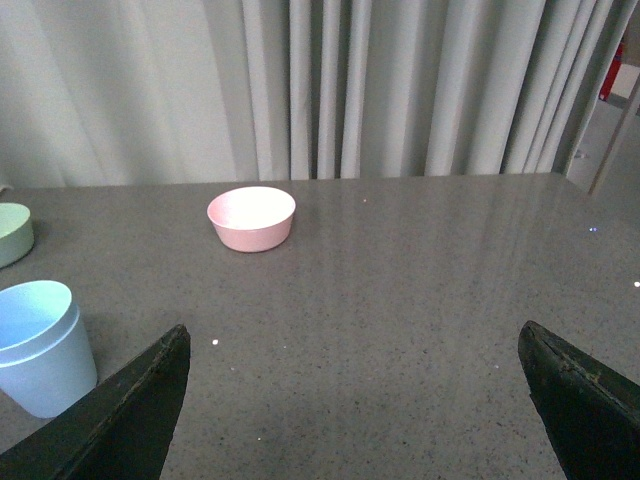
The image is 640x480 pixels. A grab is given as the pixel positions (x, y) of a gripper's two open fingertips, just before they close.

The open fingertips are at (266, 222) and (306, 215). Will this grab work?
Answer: Yes

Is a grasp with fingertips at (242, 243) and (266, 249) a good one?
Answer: No

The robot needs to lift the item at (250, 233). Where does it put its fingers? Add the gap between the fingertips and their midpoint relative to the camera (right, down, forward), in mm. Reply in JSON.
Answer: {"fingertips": [[263, 222], [309, 223]], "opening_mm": 66, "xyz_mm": [-49, -32, 574]}

